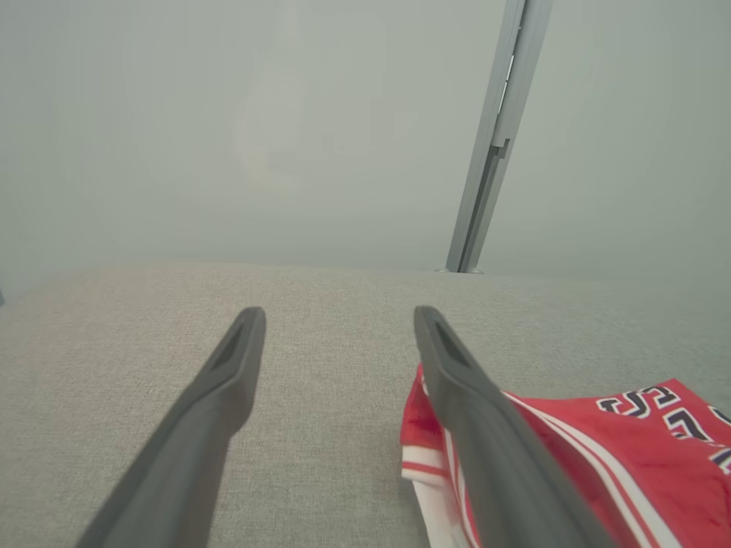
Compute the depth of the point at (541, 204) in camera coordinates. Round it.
Depth: 0.72 meters.

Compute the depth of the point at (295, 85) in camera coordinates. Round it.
Depth: 0.57 meters.

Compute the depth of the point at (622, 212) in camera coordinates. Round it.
Depth: 0.74 meters.

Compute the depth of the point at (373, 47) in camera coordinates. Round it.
Depth: 0.56 meters.

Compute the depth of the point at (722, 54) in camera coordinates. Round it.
Depth: 0.62 meters.

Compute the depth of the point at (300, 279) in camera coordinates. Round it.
Depth: 0.41 meters.

